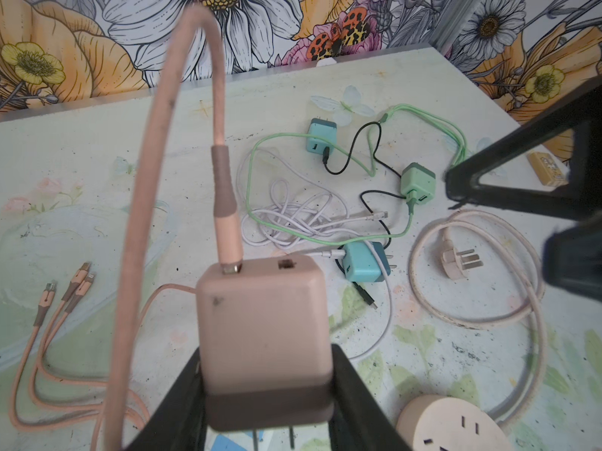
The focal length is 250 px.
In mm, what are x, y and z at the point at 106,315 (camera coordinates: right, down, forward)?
(-198, 86, 236)

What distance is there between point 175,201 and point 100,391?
0.645 ft

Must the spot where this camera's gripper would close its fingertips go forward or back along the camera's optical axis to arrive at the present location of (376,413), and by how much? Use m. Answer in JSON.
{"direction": "back", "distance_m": 0.027}

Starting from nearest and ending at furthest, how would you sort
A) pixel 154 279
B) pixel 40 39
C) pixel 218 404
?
pixel 218 404 → pixel 154 279 → pixel 40 39

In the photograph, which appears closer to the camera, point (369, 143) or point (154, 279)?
point (154, 279)

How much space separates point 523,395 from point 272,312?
1.215 ft

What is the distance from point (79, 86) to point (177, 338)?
15.70 inches

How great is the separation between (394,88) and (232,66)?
32.4 cm

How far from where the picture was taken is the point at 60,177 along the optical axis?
283mm

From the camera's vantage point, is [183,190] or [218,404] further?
[183,190]

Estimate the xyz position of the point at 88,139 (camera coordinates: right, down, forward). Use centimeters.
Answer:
(-29.8, -11.2, 31.6)

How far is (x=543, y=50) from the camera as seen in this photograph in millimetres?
561

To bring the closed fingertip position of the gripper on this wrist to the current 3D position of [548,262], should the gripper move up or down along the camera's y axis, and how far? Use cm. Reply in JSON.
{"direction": "up", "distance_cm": 3.8}

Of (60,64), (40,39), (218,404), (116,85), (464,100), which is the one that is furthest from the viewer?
(464,100)

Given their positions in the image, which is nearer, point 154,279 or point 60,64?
point 154,279

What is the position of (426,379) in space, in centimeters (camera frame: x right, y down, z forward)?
(12.9, 15.1, 29.3)

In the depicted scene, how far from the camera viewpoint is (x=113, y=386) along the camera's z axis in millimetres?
72

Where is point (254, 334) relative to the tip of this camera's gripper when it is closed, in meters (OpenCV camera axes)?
(-0.001, -0.018, -0.020)

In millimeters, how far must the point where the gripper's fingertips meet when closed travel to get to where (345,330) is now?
215

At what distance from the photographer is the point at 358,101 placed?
19.14 inches

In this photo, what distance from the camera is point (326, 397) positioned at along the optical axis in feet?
0.263

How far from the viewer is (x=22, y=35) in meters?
0.275

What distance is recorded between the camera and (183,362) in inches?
9.38

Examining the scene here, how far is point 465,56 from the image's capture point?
0.670m

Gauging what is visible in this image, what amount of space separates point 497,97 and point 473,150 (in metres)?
0.266

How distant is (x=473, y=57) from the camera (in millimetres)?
659

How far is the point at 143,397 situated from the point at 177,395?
0.213 metres
